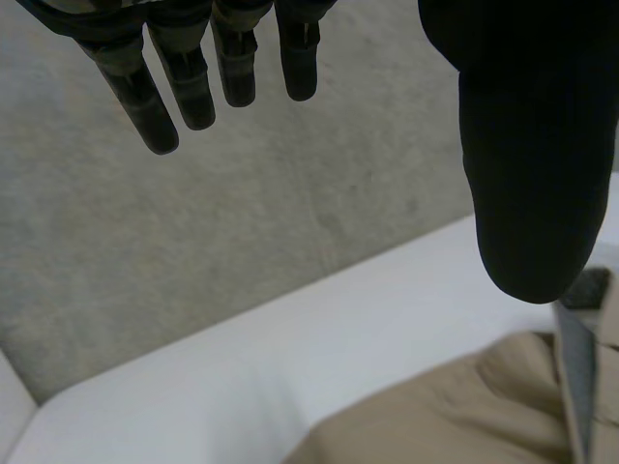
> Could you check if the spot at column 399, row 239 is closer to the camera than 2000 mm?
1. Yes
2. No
1. Yes
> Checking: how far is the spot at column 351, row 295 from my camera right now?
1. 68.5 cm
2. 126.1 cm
1. 68.5 cm
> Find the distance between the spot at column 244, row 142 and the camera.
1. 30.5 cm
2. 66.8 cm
2. 66.8 cm
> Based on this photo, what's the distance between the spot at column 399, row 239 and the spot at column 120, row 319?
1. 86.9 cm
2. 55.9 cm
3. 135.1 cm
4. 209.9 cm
2. 55.9 cm
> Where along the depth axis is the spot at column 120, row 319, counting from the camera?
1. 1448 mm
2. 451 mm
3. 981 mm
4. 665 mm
4. 665 mm
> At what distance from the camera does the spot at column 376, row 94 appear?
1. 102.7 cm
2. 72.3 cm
2. 72.3 cm
